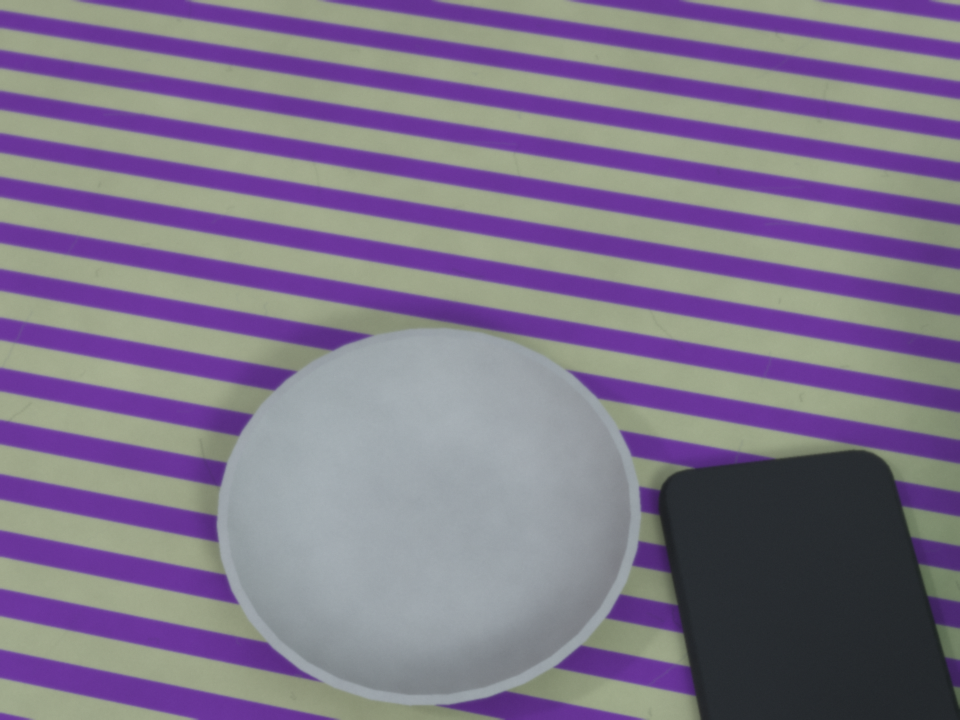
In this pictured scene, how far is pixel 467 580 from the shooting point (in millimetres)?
543

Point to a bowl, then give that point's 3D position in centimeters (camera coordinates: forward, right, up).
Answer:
(428, 516), at (55.5, -1.6, -4.9)

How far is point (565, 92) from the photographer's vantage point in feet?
2.14

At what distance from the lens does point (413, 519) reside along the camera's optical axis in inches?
21.83

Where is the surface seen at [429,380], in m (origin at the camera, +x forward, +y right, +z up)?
(0.570, -0.016, -0.007)

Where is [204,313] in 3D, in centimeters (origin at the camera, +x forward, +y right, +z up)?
(60.2, -9.3, 1.6)

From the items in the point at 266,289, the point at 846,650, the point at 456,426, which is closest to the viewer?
the point at 846,650

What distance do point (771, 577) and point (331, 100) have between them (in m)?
0.24

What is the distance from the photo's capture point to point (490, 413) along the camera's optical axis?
0.57 metres

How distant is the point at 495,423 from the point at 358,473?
1.82 inches

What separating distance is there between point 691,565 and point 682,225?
0.441 feet

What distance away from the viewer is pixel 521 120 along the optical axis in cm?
64.5

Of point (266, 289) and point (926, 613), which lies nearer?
point (926, 613)

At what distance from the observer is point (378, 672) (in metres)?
0.52

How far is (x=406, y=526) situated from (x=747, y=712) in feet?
0.39

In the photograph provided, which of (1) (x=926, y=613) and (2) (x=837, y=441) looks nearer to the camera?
(1) (x=926, y=613)

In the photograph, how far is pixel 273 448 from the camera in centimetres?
55.4

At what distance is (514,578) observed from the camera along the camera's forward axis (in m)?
0.54
